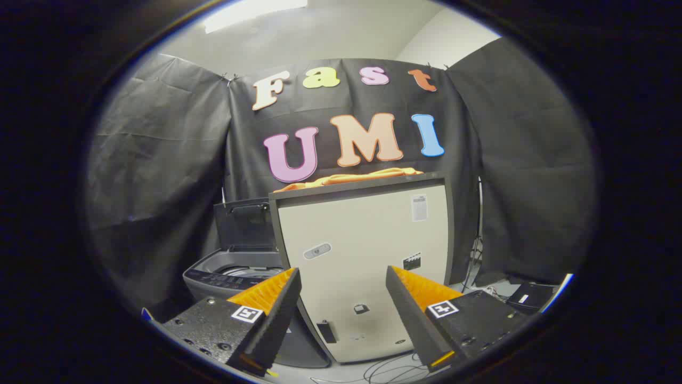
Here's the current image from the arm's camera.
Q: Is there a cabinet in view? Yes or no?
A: Yes
